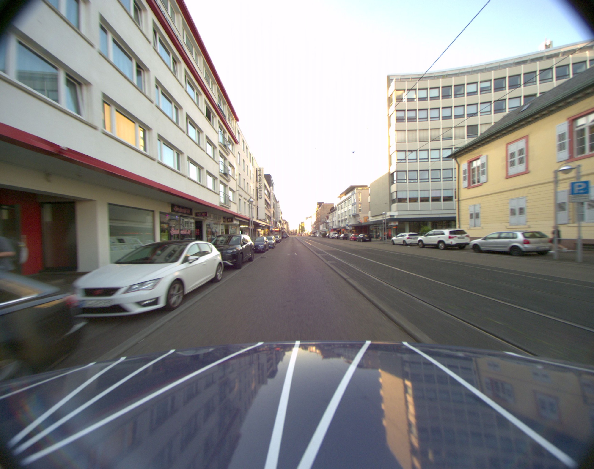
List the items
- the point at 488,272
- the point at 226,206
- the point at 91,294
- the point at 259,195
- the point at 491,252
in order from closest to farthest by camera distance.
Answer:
the point at 91,294 < the point at 488,272 < the point at 491,252 < the point at 226,206 < the point at 259,195

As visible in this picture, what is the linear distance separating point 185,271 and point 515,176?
71.4 feet

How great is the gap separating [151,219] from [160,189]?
9.36 ft

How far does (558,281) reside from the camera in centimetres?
613

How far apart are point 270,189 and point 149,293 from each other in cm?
6145

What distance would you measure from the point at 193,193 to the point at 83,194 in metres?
7.68

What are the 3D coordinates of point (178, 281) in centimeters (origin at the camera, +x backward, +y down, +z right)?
(-457, 97, -263)

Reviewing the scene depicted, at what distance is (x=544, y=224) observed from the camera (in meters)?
13.5

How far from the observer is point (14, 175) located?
16.7 feet

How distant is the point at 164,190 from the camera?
8291 mm

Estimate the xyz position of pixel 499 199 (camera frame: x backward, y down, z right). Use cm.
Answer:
(-1645, -292, 1587)

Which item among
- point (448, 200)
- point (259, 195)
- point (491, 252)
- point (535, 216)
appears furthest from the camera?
point (259, 195)

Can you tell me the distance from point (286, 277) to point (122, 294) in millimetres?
5320

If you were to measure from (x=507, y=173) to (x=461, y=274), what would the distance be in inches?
570

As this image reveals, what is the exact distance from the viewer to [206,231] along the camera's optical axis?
645 inches

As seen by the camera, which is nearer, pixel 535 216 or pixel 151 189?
pixel 151 189

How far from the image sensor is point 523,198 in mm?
14755

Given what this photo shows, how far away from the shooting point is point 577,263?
9328 mm

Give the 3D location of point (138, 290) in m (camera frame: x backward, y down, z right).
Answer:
(-3.78, 0.98, -2.88)

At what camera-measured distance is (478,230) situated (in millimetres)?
18389

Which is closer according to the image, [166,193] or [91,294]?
[91,294]

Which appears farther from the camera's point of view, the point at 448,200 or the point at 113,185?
the point at 448,200

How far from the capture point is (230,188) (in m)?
23.0
